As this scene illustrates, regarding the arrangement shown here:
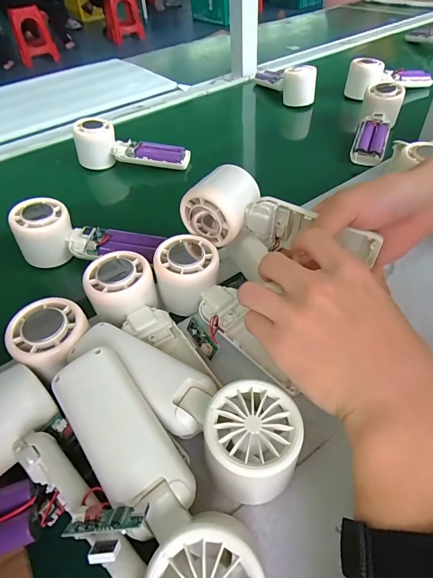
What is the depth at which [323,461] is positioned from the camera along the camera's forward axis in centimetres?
23.2

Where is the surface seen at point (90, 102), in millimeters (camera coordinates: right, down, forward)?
(-250, -370, 708)

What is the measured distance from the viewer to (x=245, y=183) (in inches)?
12.53

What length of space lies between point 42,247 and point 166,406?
0.239 m

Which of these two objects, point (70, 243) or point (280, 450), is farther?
point (70, 243)

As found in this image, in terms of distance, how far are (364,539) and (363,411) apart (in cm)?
5.1

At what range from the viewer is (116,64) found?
0.831 metres

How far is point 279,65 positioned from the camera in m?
0.825

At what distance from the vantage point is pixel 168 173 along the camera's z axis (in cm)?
52.7

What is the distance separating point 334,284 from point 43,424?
0.203 m

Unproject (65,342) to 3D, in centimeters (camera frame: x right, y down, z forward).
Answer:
(-11.0, 3.9, 26.1)

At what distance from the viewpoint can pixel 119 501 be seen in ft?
0.597

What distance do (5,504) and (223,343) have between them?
17.6 cm

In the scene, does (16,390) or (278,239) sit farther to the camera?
(278,239)

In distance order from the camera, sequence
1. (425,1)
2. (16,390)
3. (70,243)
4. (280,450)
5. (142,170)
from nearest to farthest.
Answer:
(280,450), (16,390), (70,243), (142,170), (425,1)

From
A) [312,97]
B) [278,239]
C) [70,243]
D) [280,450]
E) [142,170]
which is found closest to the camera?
[280,450]

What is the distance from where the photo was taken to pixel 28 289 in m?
0.407

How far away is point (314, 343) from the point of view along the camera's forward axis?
19.1 centimetres

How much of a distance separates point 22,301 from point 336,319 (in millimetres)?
351

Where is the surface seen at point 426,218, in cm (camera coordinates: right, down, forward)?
(15.7, -5.3, 26.8)

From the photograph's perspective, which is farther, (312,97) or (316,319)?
(312,97)

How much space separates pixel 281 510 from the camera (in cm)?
21.3

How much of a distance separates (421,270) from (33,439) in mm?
349
